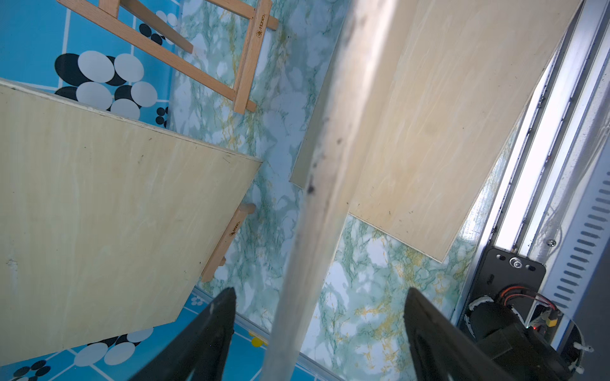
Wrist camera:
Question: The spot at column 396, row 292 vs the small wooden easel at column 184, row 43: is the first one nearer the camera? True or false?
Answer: true

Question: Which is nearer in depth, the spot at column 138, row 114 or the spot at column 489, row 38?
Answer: The spot at column 489, row 38, I think.

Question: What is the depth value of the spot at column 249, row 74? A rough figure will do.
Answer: Somewhere near 39cm.

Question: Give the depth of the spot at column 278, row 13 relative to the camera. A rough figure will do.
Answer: The spot at column 278, row 13 sits about 42cm away.

